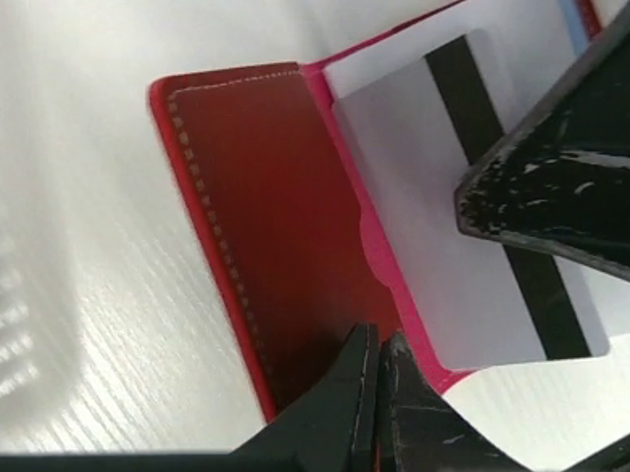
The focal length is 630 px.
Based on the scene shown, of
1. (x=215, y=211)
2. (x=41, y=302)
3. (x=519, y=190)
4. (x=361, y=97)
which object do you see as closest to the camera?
(x=215, y=211)

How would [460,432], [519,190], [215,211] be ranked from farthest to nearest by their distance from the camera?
[519,190]
[215,211]
[460,432]

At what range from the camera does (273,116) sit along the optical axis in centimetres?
14.1

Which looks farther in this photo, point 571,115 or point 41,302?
point 41,302

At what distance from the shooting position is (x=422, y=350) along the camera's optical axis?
0.18 m

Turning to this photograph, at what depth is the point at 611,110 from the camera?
11.7 cm

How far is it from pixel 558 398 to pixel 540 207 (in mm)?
88

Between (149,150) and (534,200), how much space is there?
0.352 feet

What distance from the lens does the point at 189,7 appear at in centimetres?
18.0

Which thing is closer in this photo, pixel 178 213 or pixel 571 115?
pixel 571 115

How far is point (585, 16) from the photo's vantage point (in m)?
0.18

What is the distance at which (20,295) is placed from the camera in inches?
7.37

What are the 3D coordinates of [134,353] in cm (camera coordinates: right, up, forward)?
(-5.3, -3.5, 19.0)

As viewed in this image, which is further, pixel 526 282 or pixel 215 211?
pixel 526 282

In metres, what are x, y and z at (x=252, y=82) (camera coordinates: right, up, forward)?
(-0.013, 0.033, 0.139)

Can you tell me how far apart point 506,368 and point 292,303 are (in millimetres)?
97

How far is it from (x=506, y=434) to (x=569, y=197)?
9.8cm

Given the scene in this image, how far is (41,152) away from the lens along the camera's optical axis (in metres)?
0.18

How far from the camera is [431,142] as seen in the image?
0.513 ft

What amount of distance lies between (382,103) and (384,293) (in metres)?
0.05

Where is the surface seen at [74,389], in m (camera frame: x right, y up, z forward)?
(-0.071, -0.046, 0.190)

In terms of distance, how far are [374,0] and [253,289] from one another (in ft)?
0.33

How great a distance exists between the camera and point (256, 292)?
11.9cm
